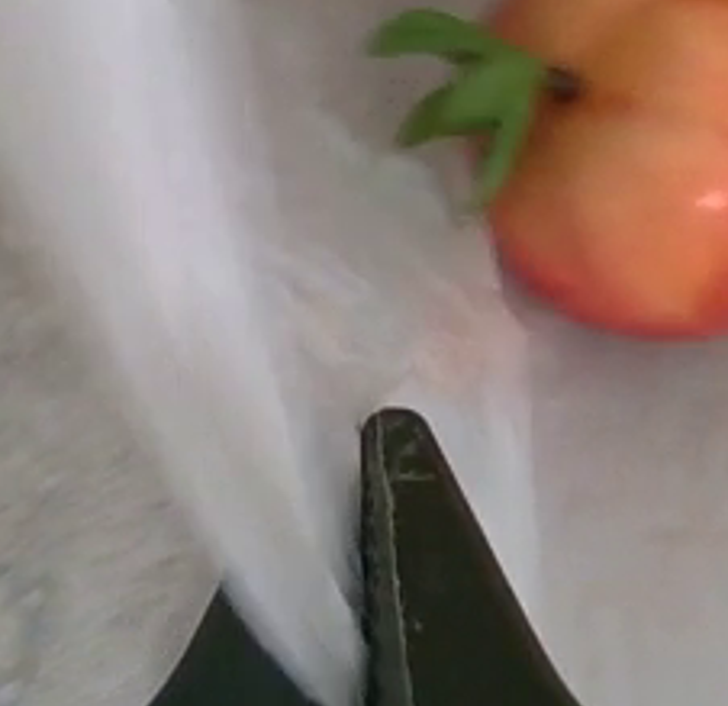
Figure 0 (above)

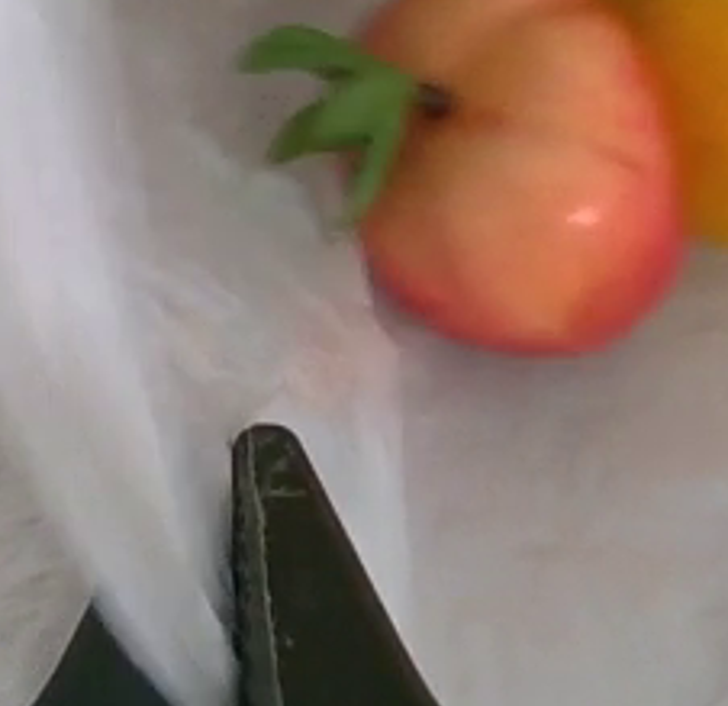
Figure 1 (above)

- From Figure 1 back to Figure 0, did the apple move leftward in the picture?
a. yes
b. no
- b
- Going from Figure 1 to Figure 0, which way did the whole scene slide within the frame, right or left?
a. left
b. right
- b
